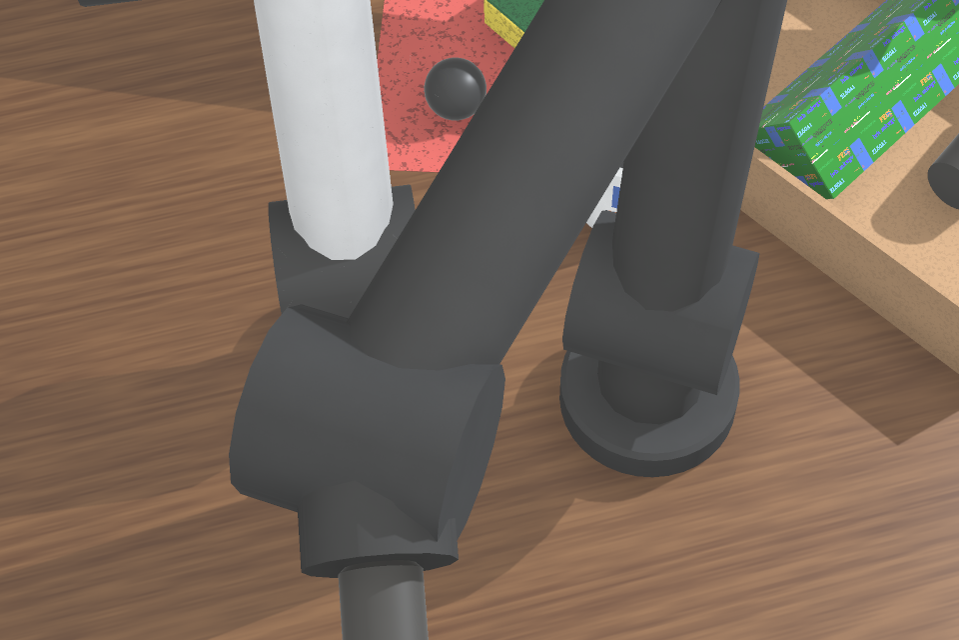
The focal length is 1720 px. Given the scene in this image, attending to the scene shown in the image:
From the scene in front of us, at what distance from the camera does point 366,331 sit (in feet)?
2.802

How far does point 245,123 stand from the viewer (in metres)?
1.461

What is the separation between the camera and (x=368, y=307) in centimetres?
86.0

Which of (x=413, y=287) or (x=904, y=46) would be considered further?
(x=904, y=46)

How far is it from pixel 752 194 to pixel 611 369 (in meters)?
0.235

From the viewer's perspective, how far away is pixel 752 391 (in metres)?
1.318

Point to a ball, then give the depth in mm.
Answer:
(455,88), 1417 mm

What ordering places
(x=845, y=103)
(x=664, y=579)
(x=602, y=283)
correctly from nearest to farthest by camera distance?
(x=602, y=283) → (x=664, y=579) → (x=845, y=103)

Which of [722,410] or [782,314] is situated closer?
[722,410]

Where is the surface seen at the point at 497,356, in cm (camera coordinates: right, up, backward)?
(0.9, -1.8, -86.8)

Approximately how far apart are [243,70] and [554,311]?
0.363 meters

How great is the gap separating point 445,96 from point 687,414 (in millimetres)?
348

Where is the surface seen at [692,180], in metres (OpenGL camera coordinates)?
(0.130, 0.085, -1.048)

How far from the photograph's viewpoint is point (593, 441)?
4.143ft

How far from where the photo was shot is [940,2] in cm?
139.1

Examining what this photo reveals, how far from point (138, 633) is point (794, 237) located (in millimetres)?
593

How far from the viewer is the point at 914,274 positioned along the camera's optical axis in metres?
1.282

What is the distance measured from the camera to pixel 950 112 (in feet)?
4.760
